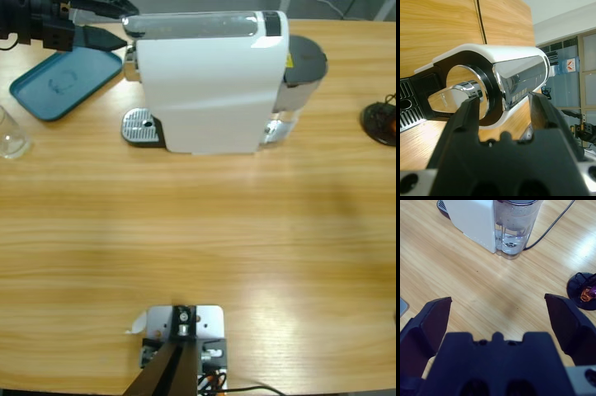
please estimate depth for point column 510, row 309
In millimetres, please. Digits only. 330
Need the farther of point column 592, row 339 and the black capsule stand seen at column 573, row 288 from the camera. black capsule stand seen at column 573, row 288
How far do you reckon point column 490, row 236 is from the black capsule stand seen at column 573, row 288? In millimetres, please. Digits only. 264
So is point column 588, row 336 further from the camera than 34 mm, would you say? Yes
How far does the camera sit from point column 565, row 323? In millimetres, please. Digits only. 84
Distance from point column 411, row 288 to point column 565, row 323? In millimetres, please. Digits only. 397
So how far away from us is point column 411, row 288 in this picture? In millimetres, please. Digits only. 347
